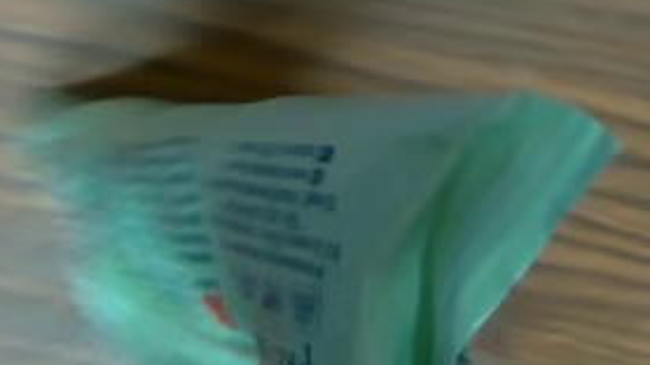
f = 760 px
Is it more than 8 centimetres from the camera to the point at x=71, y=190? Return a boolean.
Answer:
True
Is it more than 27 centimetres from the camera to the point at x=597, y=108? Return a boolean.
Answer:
False
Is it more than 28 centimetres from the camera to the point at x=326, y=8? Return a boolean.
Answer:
False
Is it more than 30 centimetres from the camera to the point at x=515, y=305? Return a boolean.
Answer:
False
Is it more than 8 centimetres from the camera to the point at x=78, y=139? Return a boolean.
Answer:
True
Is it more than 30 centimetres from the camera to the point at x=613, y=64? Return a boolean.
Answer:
False
